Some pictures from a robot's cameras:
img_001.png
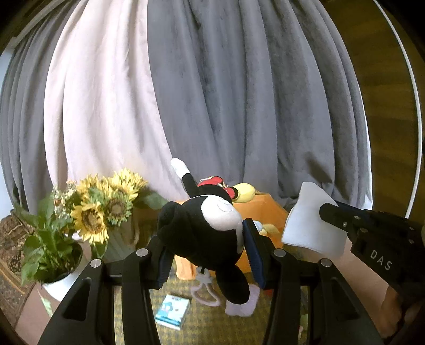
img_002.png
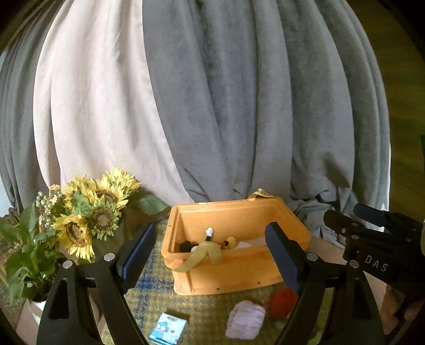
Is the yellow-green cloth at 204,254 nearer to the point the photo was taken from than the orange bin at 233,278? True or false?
true
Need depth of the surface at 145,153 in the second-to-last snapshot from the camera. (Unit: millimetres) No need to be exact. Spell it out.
four hundred fifty-eight millimetres
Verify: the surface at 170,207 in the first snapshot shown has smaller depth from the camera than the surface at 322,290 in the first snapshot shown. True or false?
false
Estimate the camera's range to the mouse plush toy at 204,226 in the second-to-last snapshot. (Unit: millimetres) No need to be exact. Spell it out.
ninety-nine millimetres
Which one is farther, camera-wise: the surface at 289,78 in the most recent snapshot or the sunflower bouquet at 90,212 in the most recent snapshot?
the surface at 289,78 in the most recent snapshot
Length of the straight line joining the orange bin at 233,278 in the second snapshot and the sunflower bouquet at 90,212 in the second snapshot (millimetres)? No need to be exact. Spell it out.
three hundred thirteen millimetres
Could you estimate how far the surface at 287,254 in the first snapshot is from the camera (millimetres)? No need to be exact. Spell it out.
seventy-four millimetres
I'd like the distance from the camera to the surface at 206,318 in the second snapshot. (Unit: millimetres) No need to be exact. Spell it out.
two hundred forty-four millimetres
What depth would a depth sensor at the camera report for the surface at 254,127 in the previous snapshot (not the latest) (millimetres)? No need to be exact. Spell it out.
four hundred thirty-two millimetres
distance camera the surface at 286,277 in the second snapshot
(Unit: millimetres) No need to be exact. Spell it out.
seventy millimetres
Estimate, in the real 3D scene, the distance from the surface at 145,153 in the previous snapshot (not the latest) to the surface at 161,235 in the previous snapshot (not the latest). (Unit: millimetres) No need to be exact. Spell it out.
four hundred twenty-four millimetres
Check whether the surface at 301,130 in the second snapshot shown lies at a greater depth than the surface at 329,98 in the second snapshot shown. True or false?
true
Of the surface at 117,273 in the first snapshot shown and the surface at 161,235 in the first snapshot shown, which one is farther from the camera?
the surface at 161,235 in the first snapshot shown
